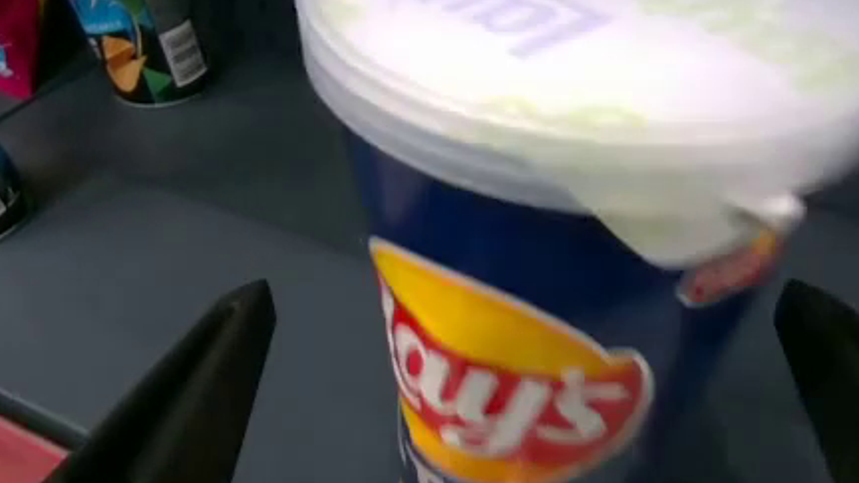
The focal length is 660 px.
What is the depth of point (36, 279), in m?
0.331
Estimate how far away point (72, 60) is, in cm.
46.7
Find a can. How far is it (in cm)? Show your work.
Position in the image: (130, 0)
Edges: (91, 43), (190, 15)
Size in the image = √((190 - 91)² + (43 - 15)²) = 103 px
Real size ≈ 6.0 cm
Distance from the camera = focal length × real size / size in the image = 660 × 6.0 / 103 = 38.4 cm
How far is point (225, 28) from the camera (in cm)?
47.2
